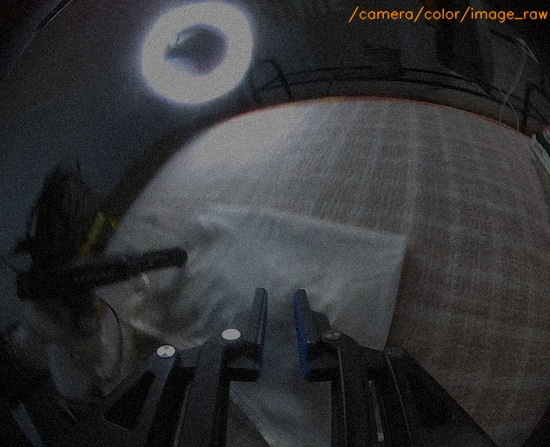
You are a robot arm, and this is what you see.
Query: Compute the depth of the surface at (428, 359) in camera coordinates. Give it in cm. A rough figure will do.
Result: 9 centimetres
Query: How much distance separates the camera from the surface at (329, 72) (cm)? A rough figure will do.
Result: 79 centimetres
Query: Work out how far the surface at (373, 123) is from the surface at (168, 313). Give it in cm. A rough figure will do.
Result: 37 centimetres
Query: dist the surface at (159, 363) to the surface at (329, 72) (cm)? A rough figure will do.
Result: 119 centimetres
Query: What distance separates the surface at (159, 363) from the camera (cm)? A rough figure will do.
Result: 6 centimetres
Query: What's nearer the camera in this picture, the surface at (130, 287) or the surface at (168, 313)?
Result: The surface at (168, 313)
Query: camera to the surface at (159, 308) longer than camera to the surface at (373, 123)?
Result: No
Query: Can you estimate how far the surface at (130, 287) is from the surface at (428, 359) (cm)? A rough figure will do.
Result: 37 centimetres
